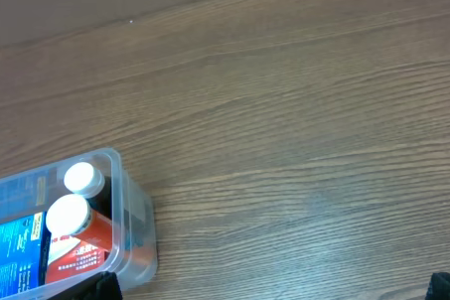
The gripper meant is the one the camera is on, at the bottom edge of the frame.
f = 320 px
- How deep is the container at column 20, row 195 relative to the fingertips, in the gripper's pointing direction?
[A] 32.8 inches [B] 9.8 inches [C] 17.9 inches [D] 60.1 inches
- B
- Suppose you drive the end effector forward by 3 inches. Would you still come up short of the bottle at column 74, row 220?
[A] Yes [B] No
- A
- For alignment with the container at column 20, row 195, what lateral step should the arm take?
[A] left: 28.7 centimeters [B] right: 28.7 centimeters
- A
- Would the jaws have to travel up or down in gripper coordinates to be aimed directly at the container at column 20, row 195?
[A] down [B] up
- A
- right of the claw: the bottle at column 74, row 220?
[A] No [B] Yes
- A
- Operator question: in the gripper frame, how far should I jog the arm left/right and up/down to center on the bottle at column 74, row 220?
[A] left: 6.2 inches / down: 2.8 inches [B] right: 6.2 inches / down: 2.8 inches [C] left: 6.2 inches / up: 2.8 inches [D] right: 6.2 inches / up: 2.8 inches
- A
